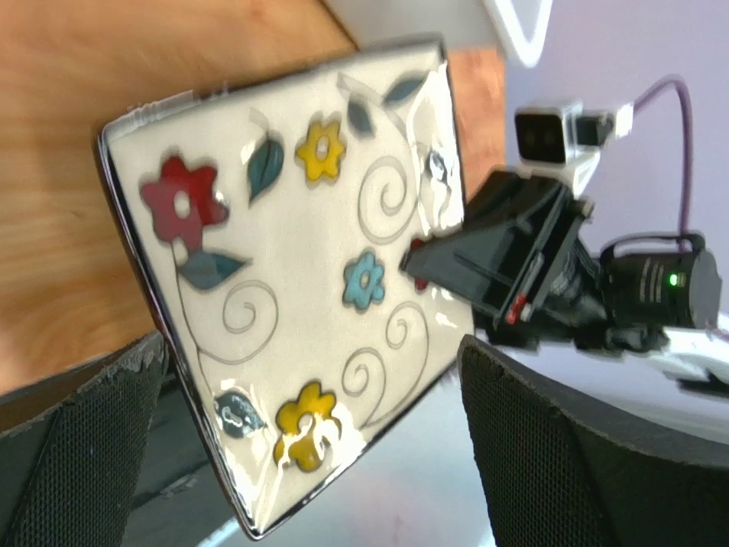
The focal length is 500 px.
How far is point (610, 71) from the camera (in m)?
0.669
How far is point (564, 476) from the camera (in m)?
0.086
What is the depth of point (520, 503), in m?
0.103
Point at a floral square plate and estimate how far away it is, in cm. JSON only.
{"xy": [284, 180], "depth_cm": 23.6}
